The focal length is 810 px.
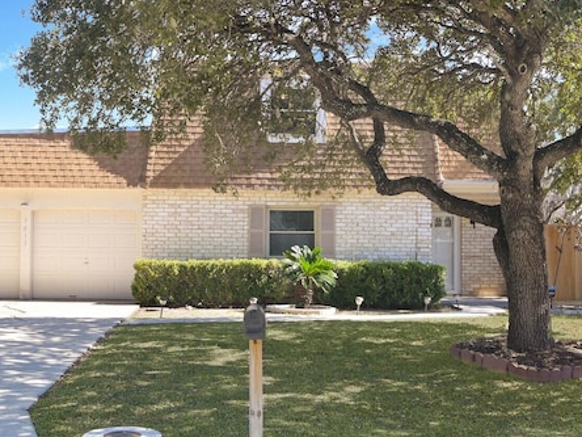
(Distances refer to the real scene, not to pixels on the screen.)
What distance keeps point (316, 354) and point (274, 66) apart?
4.60 meters

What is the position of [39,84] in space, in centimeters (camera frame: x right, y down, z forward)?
(-385, -205, 1225)

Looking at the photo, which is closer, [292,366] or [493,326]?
[292,366]

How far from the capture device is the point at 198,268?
1784cm

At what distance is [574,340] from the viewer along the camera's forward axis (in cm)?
1231

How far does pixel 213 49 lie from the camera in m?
10.3

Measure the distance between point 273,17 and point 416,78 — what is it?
13.5 ft

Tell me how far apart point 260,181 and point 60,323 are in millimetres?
6201

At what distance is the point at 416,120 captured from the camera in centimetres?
1093

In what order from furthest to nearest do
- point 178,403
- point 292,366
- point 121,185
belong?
1. point 121,185
2. point 292,366
3. point 178,403

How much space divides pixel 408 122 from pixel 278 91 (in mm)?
3293

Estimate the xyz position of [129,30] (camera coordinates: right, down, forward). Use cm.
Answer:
(-201, -233, 997)

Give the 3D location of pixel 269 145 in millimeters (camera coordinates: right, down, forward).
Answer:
(-382, -1291, 14228)

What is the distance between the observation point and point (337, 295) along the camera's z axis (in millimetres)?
18109

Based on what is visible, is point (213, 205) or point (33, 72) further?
point (213, 205)

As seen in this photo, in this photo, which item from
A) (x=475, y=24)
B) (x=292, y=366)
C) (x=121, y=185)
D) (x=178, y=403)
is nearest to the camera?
(x=178, y=403)

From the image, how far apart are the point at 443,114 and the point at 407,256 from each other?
16.4 feet

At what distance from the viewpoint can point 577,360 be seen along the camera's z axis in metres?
10.3

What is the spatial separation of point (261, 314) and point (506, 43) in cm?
604

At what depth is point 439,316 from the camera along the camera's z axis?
1660 centimetres

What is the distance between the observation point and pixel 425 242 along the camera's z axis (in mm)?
19410

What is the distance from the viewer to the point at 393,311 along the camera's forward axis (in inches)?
703
